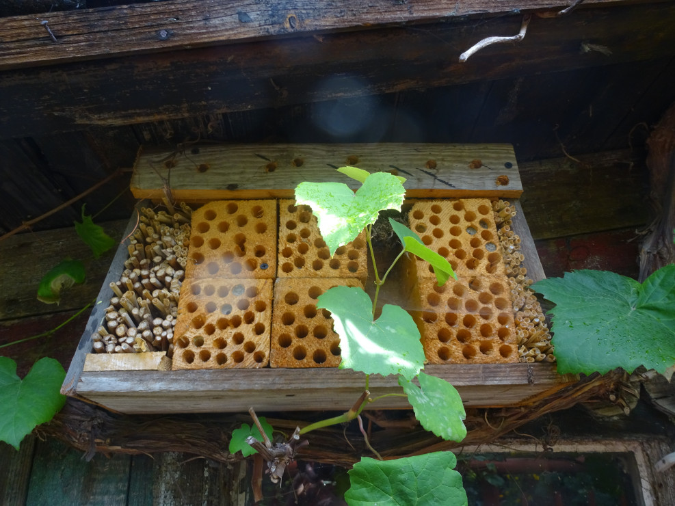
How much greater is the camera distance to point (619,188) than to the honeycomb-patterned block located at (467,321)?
320 millimeters
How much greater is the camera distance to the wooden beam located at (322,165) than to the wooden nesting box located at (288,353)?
145 millimeters
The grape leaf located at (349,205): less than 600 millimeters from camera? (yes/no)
no
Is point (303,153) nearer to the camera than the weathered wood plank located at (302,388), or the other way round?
the weathered wood plank located at (302,388)
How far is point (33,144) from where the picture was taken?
1022 millimeters
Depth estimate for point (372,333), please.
734 millimeters
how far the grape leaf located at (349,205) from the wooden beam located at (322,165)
258 millimeters
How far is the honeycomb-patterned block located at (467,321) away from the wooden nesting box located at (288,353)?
220 millimeters
